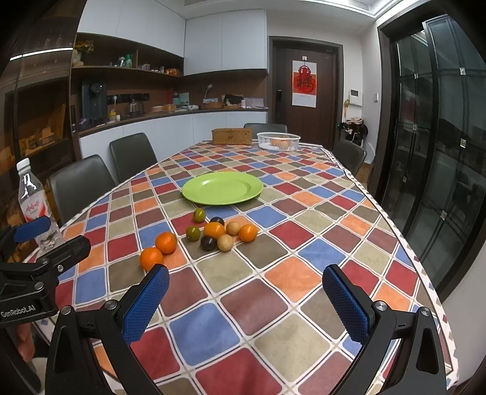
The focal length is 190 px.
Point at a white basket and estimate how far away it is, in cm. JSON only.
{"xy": [278, 140], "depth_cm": 96.6}
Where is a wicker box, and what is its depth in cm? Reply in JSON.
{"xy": [231, 136], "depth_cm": 112.7}
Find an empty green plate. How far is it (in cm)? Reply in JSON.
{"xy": [222, 187], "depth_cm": 53.5}
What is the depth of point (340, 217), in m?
0.405
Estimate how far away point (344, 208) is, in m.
0.442
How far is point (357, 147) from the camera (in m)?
0.745
